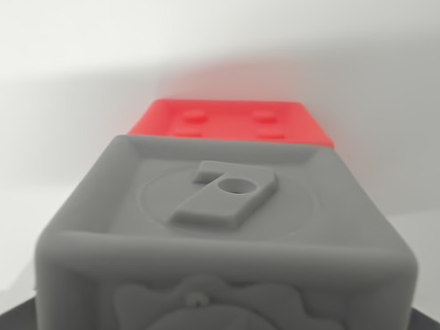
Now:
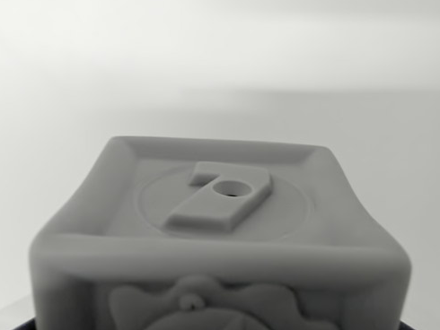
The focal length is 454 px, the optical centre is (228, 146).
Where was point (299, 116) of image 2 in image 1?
out of view
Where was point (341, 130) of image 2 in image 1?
out of view
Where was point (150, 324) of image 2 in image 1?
moved
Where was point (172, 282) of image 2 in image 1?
moved
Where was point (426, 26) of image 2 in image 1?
out of view
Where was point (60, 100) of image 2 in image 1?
out of view
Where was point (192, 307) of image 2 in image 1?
moved
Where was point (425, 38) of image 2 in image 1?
out of view
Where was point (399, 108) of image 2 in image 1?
out of view
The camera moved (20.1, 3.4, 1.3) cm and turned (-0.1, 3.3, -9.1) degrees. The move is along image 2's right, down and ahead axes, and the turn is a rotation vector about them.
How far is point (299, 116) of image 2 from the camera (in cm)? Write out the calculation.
In image 1: out of view, so can't triangulate
Depth ≈ 16.5 cm
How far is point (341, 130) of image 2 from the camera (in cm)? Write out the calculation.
In image 1: out of view, so can't triangulate
Depth ≈ 16.6 cm
